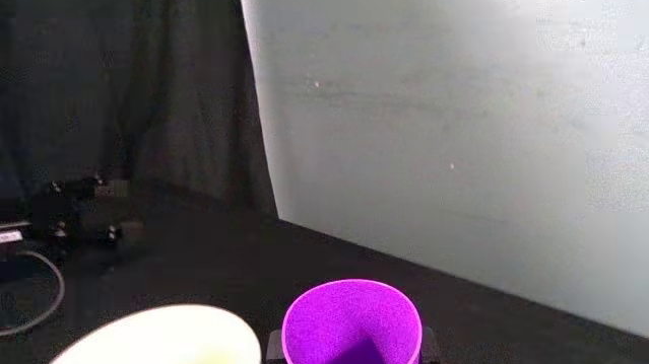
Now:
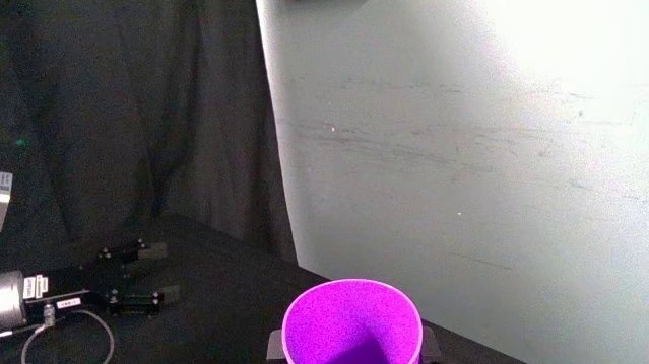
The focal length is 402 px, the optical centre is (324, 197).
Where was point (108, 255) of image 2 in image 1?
[57, 189]
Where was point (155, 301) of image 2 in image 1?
[112, 235]
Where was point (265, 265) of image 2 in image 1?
[243, 219]
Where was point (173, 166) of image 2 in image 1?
[144, 125]
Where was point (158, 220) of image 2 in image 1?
[129, 182]
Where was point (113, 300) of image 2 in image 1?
[60, 233]
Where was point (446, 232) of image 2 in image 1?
[437, 187]
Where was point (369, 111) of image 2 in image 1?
[354, 60]
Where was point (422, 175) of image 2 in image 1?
[411, 127]
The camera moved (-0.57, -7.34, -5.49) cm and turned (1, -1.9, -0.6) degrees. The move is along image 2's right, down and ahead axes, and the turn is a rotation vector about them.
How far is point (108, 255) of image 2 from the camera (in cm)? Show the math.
In image 1: (57, 189)
Lens distortion: small
Without the rotation = (57, 189) rotated by (-1, 1.9, 0.6) degrees = (76, 193)
Parallax in y = 193 − 255 = -62 px
Pixels from centre = 193 − 197 = -4 px
Depth = (focal length × move down − pixels from centre × move ahead) ÷ parallax = (402 × (-7.34) − (-4) × (-5.49)) ÷ (-62) = (-2950.68 − 21.96) ÷ (-62) = -2972.64 ÷ (-62) = 47.9 cm
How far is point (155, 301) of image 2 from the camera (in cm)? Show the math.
In image 1: (112, 235)
Lens distortion: small
Without the rotation = (112, 235) rotated by (-1, 1.9, 0.6) degrees = (128, 239)
Parallax in y = 239 − 301 = -62 px
Pixels from centre = 239 − 197 = 42 px
Depth = (focal length × move down − pixels from centre × move ahead) ÷ parallax = (402 × (-7.34) − 42 × (-5.49)) ÷ (-62) = (-2950.68 − (-230.58)) ÷ (-62) = -2720.1 ÷ (-62) = 43.9 cm
